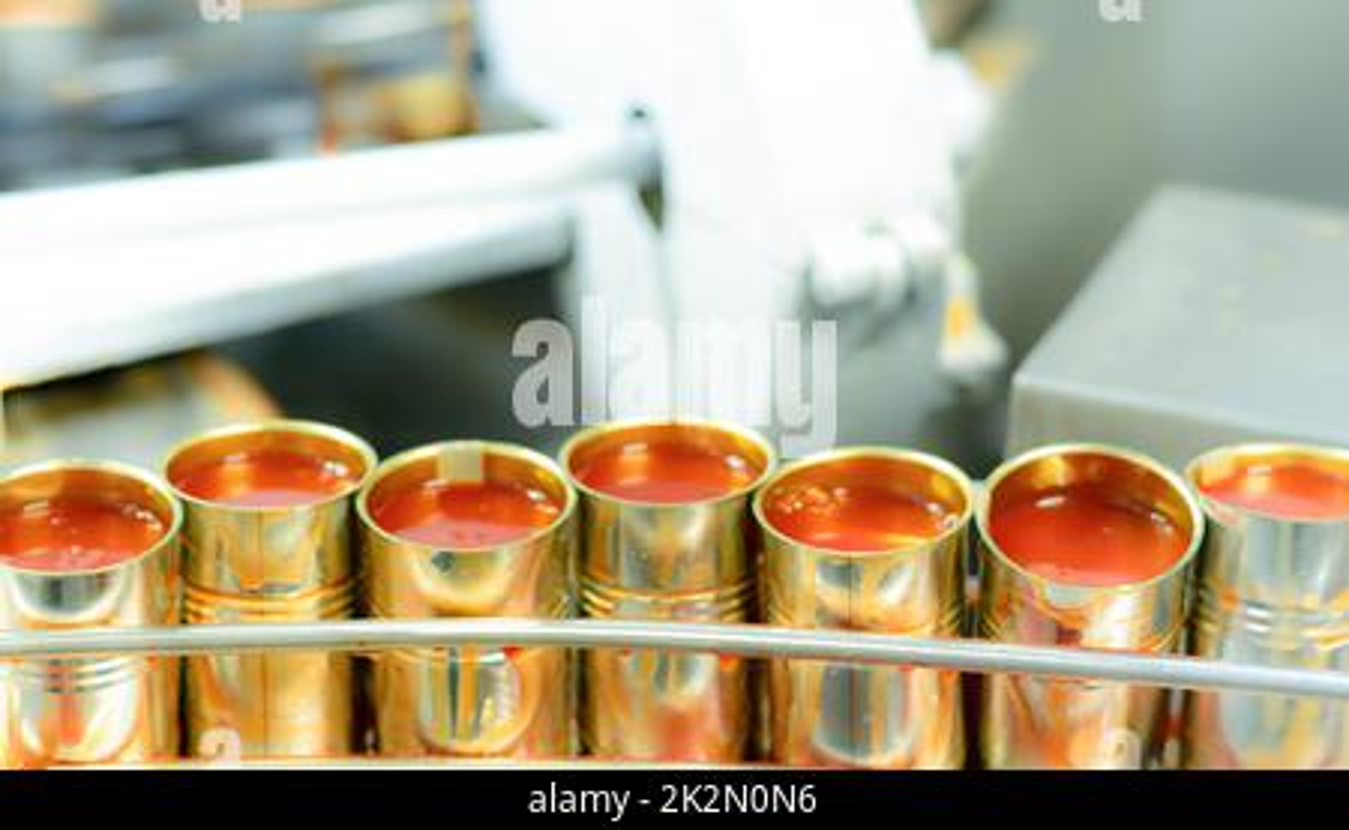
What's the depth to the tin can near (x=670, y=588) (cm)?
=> roughly 105.7 cm
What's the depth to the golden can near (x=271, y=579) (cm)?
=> roughly 105.5 cm
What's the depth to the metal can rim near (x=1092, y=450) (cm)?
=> roughly 108.8 cm
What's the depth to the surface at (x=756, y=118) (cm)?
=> roughly 127.1 cm
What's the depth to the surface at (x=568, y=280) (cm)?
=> roughly 138.8 cm
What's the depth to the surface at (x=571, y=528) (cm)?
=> roughly 106.4 cm
